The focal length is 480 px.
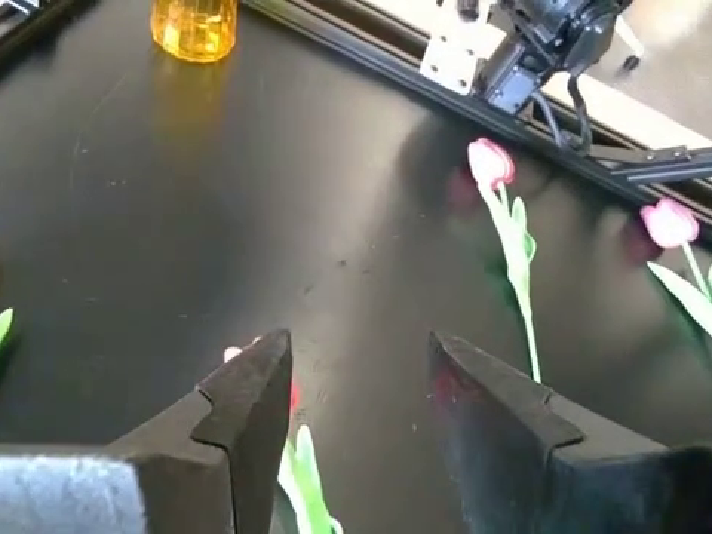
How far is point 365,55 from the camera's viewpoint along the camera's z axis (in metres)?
0.456

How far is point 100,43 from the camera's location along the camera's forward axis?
1.184 feet

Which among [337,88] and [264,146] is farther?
[337,88]

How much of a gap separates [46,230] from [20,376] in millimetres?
90

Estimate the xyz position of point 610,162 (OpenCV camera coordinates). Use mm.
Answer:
(243, -100, 478)

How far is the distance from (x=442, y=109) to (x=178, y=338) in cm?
32.9

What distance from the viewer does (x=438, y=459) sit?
29.4 cm

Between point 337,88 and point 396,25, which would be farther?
point 396,25

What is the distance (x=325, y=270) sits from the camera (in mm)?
332

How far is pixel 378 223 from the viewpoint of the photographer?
0.369 metres

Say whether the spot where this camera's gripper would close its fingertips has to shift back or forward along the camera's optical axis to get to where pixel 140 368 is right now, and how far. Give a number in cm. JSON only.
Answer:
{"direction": "forward", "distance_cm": 14.8}

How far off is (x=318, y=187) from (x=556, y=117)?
0.270 metres

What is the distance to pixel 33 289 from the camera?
258mm

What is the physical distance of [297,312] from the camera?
30.9 centimetres

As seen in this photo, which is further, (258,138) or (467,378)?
(258,138)

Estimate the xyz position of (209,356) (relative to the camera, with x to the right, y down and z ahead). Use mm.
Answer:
(-86, 52, 275)

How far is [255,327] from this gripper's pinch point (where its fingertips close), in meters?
0.196

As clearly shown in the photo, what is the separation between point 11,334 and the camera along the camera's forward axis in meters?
0.243

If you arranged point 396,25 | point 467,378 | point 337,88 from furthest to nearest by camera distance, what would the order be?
point 396,25
point 337,88
point 467,378

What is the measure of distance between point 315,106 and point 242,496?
1.266 ft

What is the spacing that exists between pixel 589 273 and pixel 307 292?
253 millimetres

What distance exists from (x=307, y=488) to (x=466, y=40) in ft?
1.477

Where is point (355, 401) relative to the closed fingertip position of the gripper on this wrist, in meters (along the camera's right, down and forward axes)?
(-0.003, 0.062, 0.184)

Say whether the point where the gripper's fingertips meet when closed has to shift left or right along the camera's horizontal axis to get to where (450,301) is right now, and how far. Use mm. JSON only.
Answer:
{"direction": "right", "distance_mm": 66}

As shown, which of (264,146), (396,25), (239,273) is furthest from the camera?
(396,25)

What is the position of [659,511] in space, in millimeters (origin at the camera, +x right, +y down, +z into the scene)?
(28, 22, 46)

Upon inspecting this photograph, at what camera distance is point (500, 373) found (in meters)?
0.084
